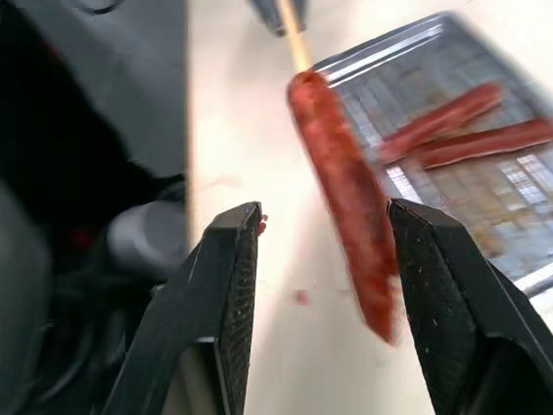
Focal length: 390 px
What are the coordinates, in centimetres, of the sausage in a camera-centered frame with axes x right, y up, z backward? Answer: [1.4, -0.5, -11.3]
